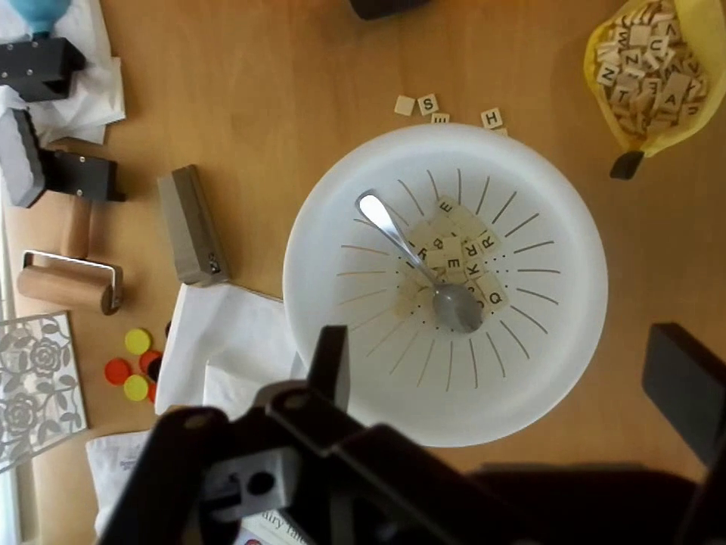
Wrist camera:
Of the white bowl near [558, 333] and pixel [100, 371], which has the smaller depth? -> the white bowl near [558, 333]
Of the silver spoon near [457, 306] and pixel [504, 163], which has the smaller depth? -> pixel [504, 163]
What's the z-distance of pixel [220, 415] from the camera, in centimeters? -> 11.2 cm
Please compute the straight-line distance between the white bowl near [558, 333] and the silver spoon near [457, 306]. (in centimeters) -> 11.3 cm
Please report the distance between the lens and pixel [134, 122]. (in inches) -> 26.9 in
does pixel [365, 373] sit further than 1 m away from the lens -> no
